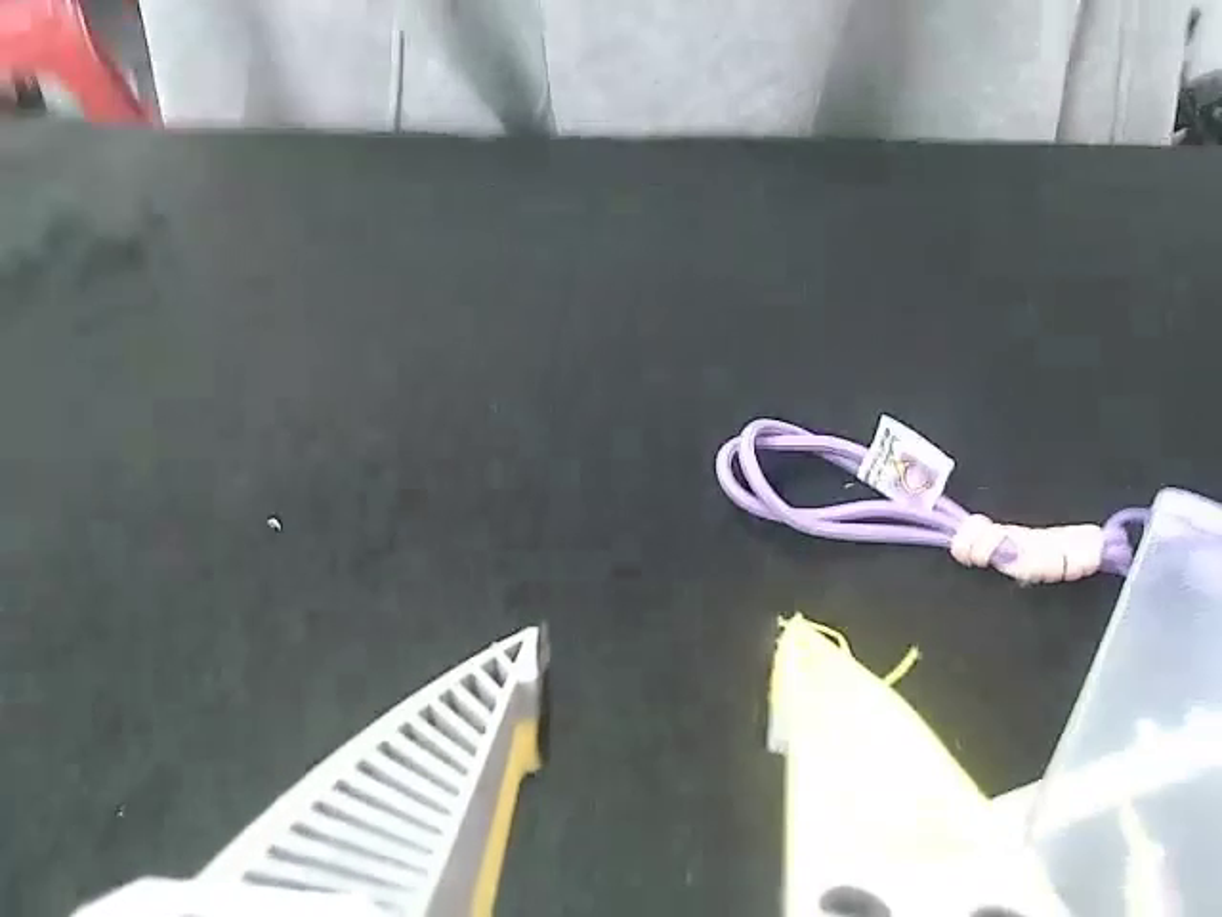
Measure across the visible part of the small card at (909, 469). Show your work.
Actual size ≈ 2.9 cm
Opposite edges: (870, 447), (943, 488)
Apparent size = sqrt((943 - 870)^2 + (488 - 447)^2) = 84 px
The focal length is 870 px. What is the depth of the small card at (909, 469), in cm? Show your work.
Distance = focal length * actual size / apparent size = 870 * 2.9 / 84 = 30.0 cm
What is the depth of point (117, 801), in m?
0.277
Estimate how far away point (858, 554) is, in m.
0.308
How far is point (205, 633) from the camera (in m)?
0.306
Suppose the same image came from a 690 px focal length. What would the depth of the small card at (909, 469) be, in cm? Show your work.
Distance = focal length * actual size / apparent size = 690 * 2.9 / 84 = 23.8 cm
